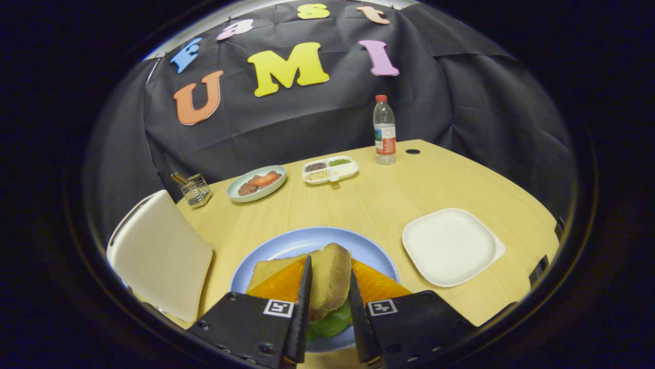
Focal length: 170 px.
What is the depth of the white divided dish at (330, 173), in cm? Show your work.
True size ≈ 17.0 cm
Edges: (302, 176), (357, 164)
Size in pixels = √((357 − 302)² + (176 − 164)²) = 56 px
Depth = focal length × true size / size in pixels = 170 × 17.0 / 56 = 51.6 cm
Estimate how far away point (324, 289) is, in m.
0.089
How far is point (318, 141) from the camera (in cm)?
74.5
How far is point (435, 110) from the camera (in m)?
0.706
